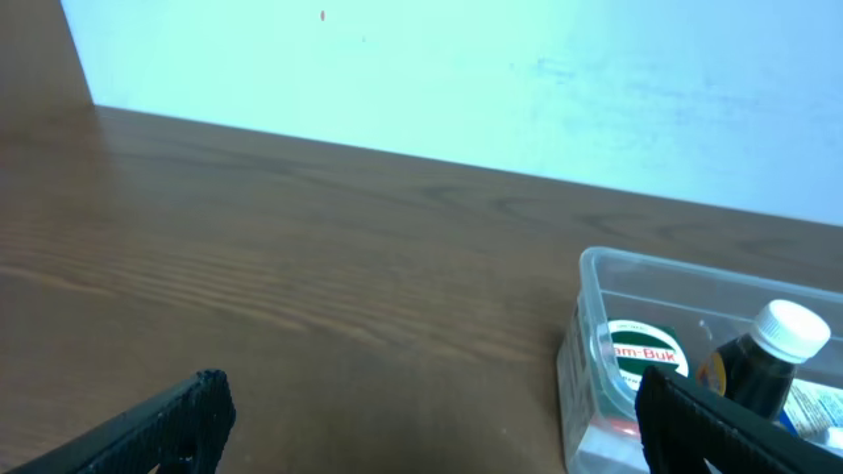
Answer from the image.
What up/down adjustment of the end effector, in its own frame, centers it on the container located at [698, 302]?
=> Go 10.2cm down.
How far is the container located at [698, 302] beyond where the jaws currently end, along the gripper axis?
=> 18.0cm more.
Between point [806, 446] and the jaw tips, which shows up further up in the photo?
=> In the photo, the jaw tips appear further up.
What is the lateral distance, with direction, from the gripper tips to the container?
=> My estimate is 19.5cm right.
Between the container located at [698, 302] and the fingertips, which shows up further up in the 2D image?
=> In the 2D image, the container located at [698, 302] appears further up.
